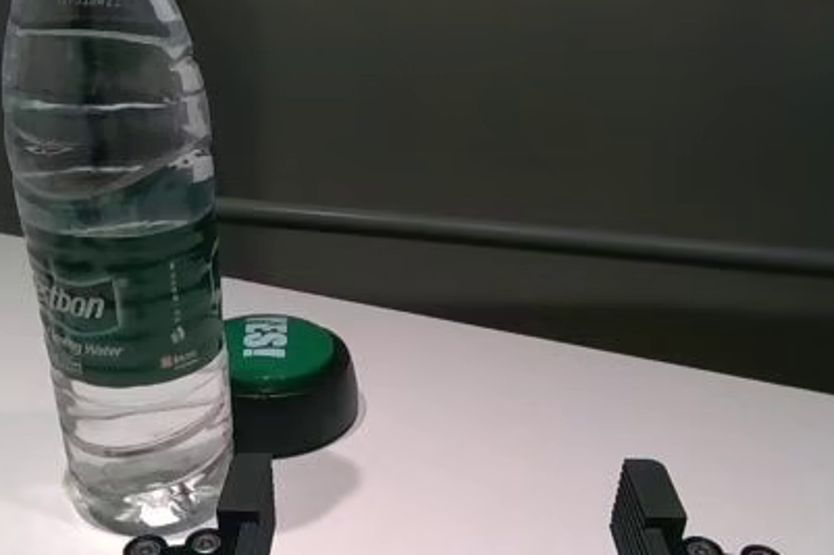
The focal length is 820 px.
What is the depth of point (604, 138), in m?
0.86
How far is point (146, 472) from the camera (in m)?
0.29
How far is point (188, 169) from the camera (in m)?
0.25
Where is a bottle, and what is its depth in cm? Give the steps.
Location: (107, 125)
Edges: (18, 209), (213, 192)
Size in the image = √((213 − 18)² + (209 − 192)²) = 196 px
Real size ≈ 5.9 cm
Distance = focal length × real size / size in the image = 820 × 5.9 / 196 = 24.7 cm
